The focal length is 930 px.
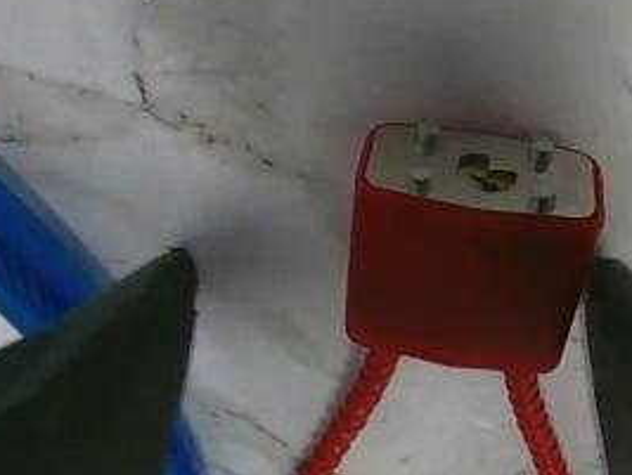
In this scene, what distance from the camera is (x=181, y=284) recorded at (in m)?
0.143

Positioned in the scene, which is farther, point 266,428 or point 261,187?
point 266,428

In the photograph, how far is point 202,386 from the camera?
17.0 centimetres

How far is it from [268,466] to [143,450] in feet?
0.188

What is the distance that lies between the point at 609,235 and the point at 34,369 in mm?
88

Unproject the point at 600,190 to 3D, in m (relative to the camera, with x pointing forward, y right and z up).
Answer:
(0.130, 0.041, 0.007)

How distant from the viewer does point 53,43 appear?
137mm

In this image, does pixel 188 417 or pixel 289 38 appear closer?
pixel 289 38

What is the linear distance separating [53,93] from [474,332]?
7.2 cm

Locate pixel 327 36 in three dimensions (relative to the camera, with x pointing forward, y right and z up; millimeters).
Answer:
(132, 2, 29)

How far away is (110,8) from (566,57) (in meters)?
0.065

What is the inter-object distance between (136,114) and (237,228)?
0.079 feet

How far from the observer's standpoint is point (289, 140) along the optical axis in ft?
0.464

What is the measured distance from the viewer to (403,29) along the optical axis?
130 millimetres

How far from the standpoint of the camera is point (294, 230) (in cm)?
15.0

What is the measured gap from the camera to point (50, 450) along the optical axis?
0.096m

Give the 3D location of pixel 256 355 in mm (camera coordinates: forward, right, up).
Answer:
(165, -10, -20)

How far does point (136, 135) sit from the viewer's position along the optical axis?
0.472 feet

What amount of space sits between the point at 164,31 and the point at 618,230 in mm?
76

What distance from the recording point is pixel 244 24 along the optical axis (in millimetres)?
132

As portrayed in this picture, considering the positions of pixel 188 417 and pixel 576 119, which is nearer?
pixel 576 119
